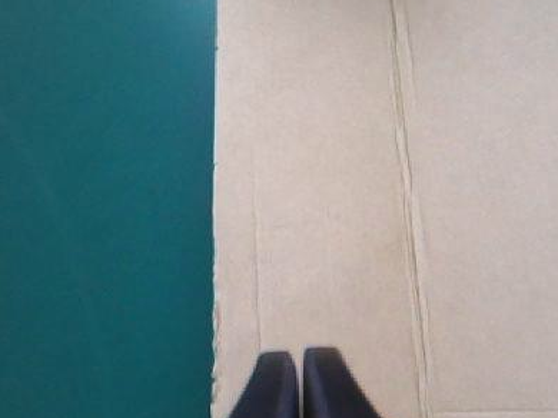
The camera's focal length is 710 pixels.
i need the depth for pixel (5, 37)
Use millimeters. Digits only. 508
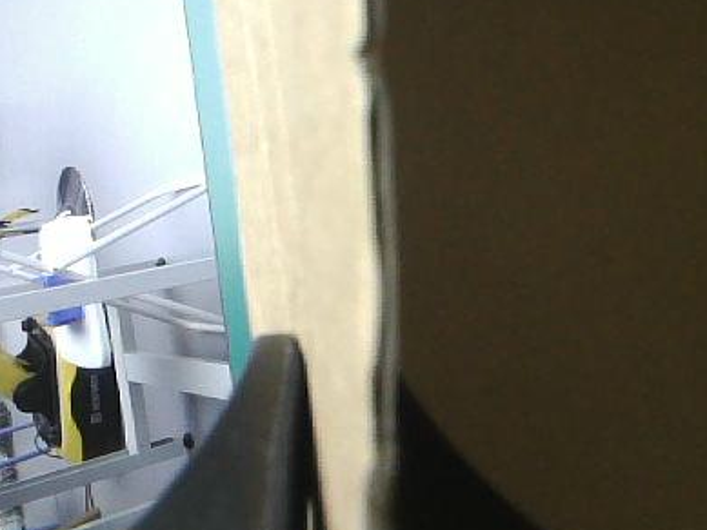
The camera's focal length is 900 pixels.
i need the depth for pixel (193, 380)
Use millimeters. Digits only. 2318
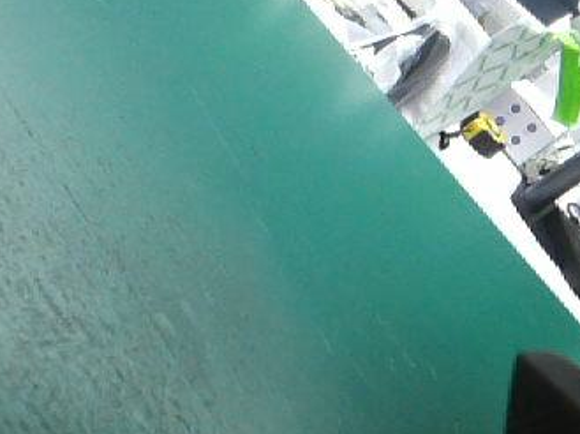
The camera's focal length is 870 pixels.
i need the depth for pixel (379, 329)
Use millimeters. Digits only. 499
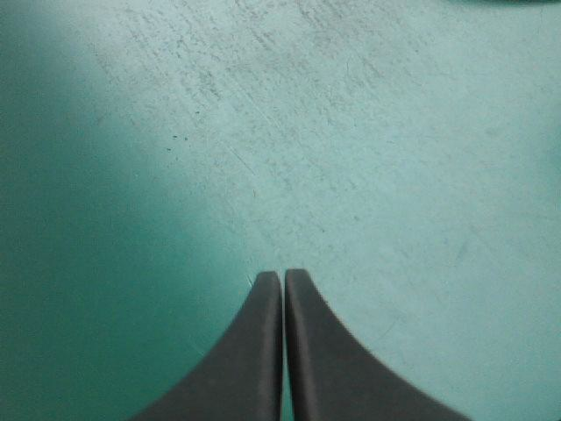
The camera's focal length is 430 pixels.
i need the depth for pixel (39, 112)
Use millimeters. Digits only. 388
